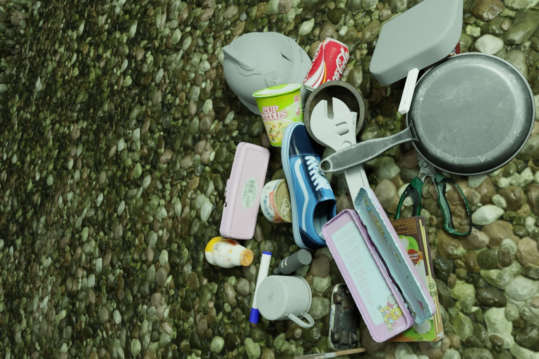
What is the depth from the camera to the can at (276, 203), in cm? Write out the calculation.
Edges: (276, 179), (276, 223)
Actual size parallel to the image plane ≈ 8.4 cm
Apparent size = 223 - 179 = 44 px
Focal length ≈ 460 px
Depth = focal length * actual size / apparent size = 460 * 8.4 / 44 = 87.8 cm
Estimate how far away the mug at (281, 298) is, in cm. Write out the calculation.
Edges: (255, 302), (311, 302)
Actual size parallel to the image plane ≈ 10.3 cm
Apparent size = 311 - 255 = 56 px
Depth = focal length * actual size / apparent size = 460 * 10.3 / 56 = 84.6 cm
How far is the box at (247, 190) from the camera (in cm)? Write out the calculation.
Edges: (253, 143), (233, 239)
Actual size parallel to the image plane ≈ 20.9 cm
Apparent size = sqrt((253 - 233)^2 + (239 - 143)^2) = 98 px
Depth = focal length * actual size / apparent size = 460 * 20.9 / 98 = 98.1 cm
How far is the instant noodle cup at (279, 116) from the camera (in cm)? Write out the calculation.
Edges: (277, 85), (277, 146)
Actual size parallel to the image plane ≈ 12.2 cm
Apparent size = 146 - 85 = 61 px
Depth = focal length * actual size / apparent size = 460 * 12.2 / 61 = 92.0 cm
